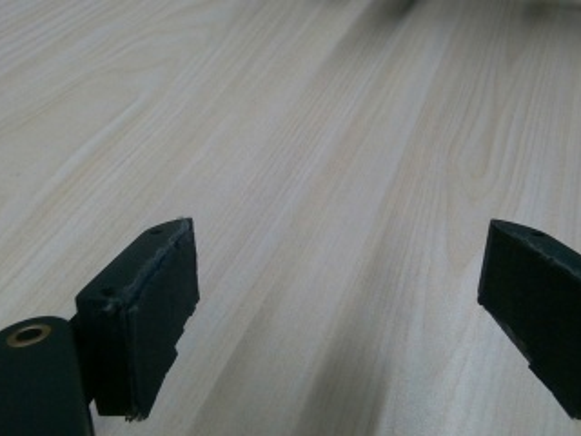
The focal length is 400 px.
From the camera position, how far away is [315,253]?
152 mm

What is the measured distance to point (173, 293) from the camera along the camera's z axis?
0.08 metres

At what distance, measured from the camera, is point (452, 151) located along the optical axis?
18.8 centimetres

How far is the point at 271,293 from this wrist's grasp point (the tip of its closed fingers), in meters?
0.04

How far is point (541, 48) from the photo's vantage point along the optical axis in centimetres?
24.7

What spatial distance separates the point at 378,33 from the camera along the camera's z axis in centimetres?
23.8

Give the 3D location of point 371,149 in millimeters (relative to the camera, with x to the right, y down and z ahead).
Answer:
(38, -32, 184)

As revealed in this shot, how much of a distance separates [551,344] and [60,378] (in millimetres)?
78

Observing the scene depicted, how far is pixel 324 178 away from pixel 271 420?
0.318ft

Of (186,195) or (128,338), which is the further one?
(186,195)

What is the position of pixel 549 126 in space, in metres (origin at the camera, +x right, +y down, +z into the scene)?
(0.139, -0.049, 0.206)

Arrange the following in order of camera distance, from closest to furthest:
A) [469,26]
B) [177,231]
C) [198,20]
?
1. [177,231]
2. [198,20]
3. [469,26]

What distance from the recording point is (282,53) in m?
0.22

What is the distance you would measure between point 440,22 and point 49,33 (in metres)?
0.23

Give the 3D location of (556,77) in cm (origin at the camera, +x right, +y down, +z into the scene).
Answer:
(16.1, -8.5, 23.1)

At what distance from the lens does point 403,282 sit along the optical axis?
148 mm

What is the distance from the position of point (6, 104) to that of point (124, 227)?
0.292ft

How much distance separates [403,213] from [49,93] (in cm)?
17.0

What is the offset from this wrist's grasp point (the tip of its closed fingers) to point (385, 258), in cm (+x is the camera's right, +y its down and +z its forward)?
(2.3, 0.8, 4.0)

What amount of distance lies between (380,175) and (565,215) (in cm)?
8.6

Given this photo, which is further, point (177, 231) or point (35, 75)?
point (35, 75)

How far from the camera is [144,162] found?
169 mm

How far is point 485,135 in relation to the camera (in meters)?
0.20

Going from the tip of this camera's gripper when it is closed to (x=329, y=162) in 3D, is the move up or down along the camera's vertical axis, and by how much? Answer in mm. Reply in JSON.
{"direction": "up", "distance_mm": 33}

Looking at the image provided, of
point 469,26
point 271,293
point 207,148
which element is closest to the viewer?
point 271,293

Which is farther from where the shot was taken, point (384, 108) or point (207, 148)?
point (384, 108)

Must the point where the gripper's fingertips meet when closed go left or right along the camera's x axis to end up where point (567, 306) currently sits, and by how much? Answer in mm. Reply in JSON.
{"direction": "right", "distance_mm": 31}
